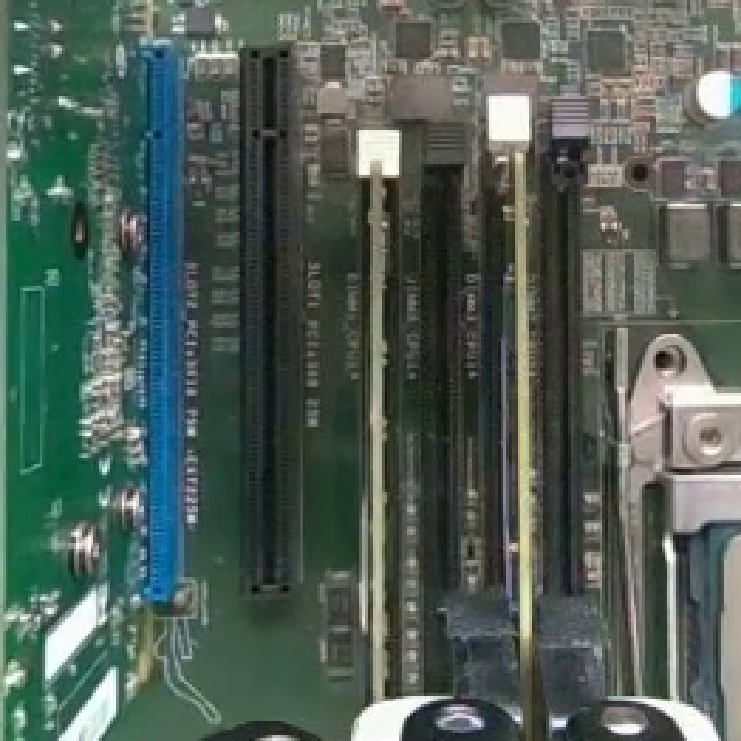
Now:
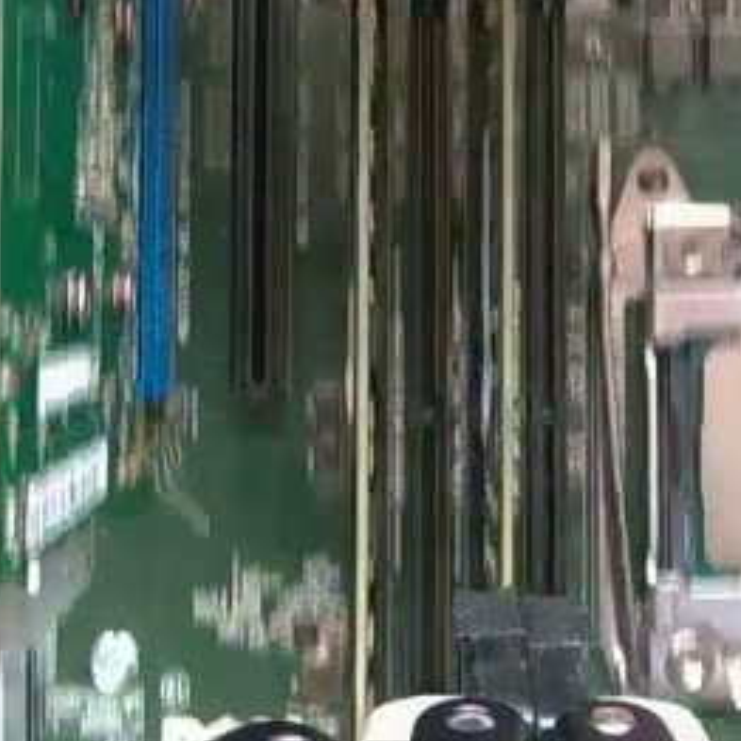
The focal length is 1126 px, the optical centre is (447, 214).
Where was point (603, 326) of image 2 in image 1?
[621, 511]
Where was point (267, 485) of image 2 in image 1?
[279, 675]
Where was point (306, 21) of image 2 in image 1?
[315, 202]
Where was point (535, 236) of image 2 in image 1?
[551, 420]
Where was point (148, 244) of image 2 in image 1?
[156, 437]
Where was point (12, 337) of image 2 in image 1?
[18, 626]
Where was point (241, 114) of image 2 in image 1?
[249, 298]
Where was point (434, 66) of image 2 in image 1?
[446, 248]
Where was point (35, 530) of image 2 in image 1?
out of view
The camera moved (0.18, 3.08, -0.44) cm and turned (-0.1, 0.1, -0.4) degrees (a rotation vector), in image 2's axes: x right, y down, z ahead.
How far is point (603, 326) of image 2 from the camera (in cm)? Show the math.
Match in image 1: (621, 511)
Lens distortion: small
Corrected for the turn = (621, 511) rotated by (0.1, -0.1, 0.4) degrees = (617, 510)
Shift in y = 510 - 326 = 184 px
Pixels from centre = 510 - 214 = 296 px
Depth = (focal length * move down - pixels from centre * move ahead) / shift = (1126 * 3.08 - 296 * (-0.44)) / 184 = (3468.08 - (-130.24)) / 184 = 3598.32 / 184 = 19.6 cm
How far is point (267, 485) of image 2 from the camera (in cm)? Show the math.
Match in image 1: (279, 675)
Lens distortion: small
Corrected for the turn = (279, 675) rotated by (0.1, -0.1, 0.4) degrees = (274, 672)
Shift in y = 672 - 485 = 187 px
Pixels from centre = 672 - 214 = 458 px
Depth = (focal length * move down - pixels from centre * move ahead) / shift = (1126 * 3.08 - 458 * (-0.44)) / 187 = (3468.08 - (-201.52)) / 187 = 3669.6 / 187 = 19.6 cm
